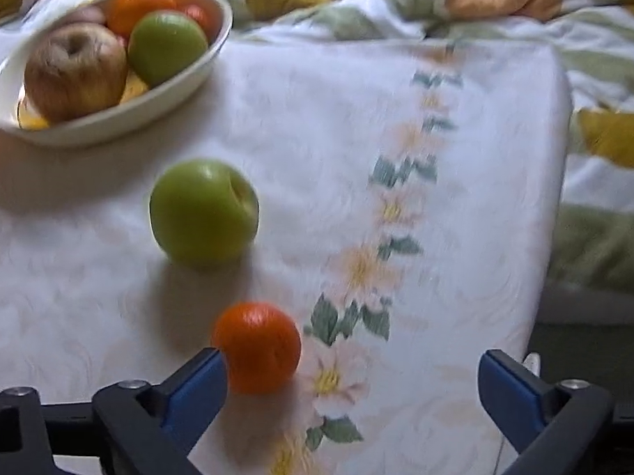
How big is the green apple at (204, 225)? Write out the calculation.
Actual size ≈ 4.9 cm
Edges: (204, 159), (204, 267)
Size in the image = 267 - 159 = 108 px
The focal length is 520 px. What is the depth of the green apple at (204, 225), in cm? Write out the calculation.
Distance from the camera = focal length * actual size / size in the image = 520 * 4.9 / 108 = 23.6 cm
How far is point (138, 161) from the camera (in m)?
0.296
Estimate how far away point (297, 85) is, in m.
0.339
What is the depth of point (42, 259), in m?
0.252
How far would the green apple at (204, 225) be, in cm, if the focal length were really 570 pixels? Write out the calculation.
Distance from the camera = focal length * actual size / size in the image = 570 * 4.9 / 108 = 25.9 cm
